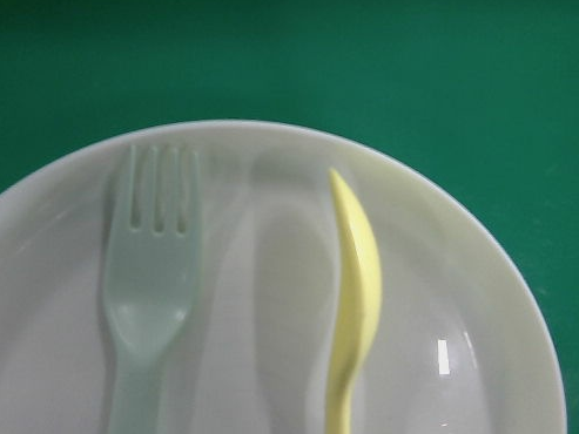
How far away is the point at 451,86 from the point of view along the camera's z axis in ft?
0.529

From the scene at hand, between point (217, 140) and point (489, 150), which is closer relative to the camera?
point (217, 140)

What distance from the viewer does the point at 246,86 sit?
0.156 metres

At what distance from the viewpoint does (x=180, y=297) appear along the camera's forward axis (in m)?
0.149

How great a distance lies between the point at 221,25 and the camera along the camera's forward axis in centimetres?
15.4

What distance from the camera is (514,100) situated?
0.163 metres

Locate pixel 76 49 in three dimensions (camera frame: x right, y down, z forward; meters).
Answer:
(-0.059, -0.046, 0.151)

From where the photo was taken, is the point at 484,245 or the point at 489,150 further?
the point at 489,150

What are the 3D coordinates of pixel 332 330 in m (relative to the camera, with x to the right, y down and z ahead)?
(0.013, 0.033, 0.159)

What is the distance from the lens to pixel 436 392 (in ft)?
0.537

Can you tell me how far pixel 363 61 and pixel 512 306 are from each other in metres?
0.081

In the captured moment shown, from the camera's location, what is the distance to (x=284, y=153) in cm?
14.4

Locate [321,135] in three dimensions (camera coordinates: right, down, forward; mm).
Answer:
(8, -20, 136)

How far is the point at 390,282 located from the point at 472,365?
0.119 feet

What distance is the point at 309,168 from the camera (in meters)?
0.147

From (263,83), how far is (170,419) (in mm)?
100

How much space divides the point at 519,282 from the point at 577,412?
64 millimetres

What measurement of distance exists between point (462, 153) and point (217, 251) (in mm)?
78

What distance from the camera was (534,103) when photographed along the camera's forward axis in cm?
16.4

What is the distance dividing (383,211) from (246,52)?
0.196 ft
